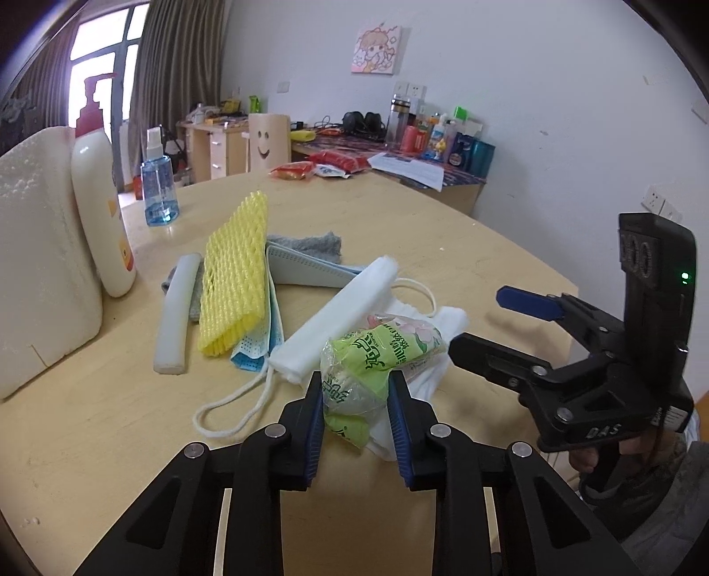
What distance separates the green plastic packet at pixel [377, 354] from the grey rag at pixel [309, 244]? Use millimetres. A rough figure will do. Number only.
141

Compute the depth of the spot at [335, 426] in camera coordinates. Use millimetres. A rough figure will do. Number only.
109

distance from camera to the grey rag at pixel [309, 244]? Use millimetres. A rough figure will do. Number only.
224

Straight-line distance, the white cloth at pixel [452, 323] to the spot at [470, 369]? Use millimetres. A rough figure will do. Number only.
56

By what amount is the blue spray bottle at pixel [157, 190] deeper than the white foam tube at pixel [175, 314]? Use millimetres. A rough figure will do. Number only.
86

Between the green plastic packet at pixel [377, 354] and the white cloth at pixel [452, 323], which is further from where the shot was taken?
white cloth

What depth does the camera see the spot at [355, 293] at? Use millimetres. A rough figure will do. Number only.
161

